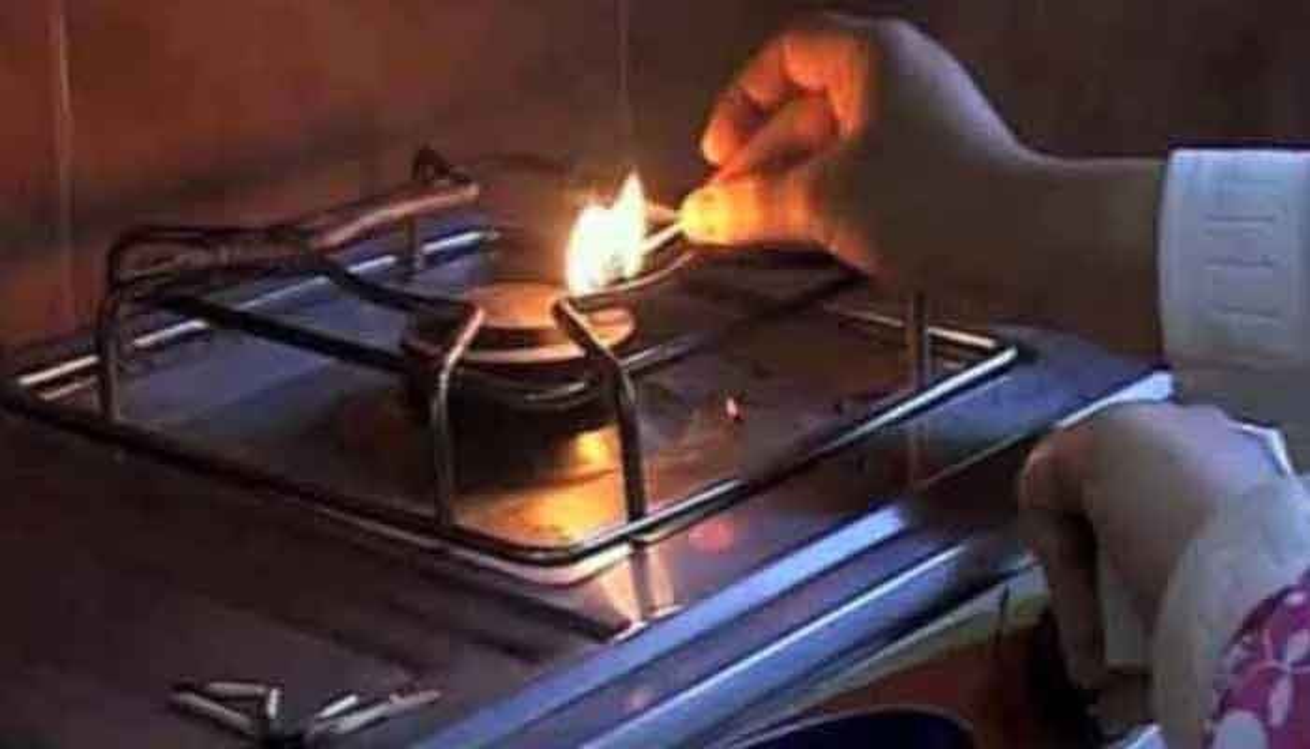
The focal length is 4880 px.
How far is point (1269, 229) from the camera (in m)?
1.41
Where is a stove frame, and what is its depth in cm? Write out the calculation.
Pixel: (448, 373)
Edges: (103, 313), (994, 373)
Apparent span = sqrt((994 - 103)^2 + (373 - 313)^2) = 893 px
Actual span ≈ 28.4 cm
Distance = focal length * actual span / apparent span = 4880 * 28.4 / 893 = 155.2 cm
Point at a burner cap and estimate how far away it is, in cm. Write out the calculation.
Pixel: (524, 326)
Edges: (410, 330), (635, 326)
Apparent span = sqrt((635 - 410)^2 + (330 - 326)^2) = 225 px
Actual span ≈ 7.1 cm
Distance = focal length * actual span / apparent span = 4880 * 7.1 / 225 = 154.0 cm
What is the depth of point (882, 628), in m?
1.43
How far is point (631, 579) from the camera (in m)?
1.44
